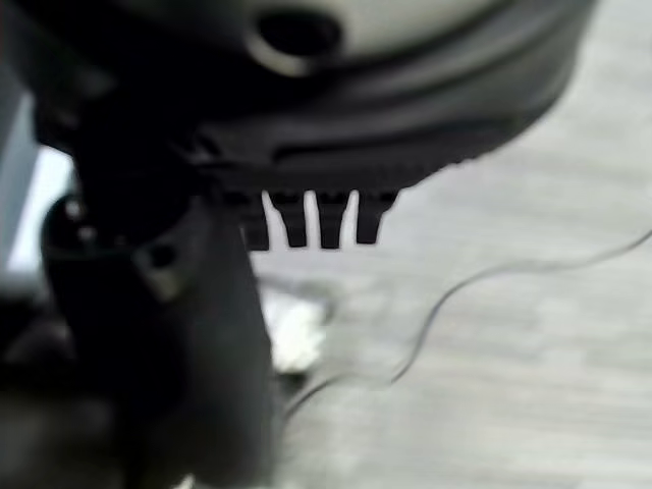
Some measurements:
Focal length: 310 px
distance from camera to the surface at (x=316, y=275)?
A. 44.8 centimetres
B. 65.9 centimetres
B
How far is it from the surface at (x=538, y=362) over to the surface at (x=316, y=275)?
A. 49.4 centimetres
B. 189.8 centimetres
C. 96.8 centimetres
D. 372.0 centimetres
A
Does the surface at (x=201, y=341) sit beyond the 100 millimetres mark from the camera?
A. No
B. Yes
A
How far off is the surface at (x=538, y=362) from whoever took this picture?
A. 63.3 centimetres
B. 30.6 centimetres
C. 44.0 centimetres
A
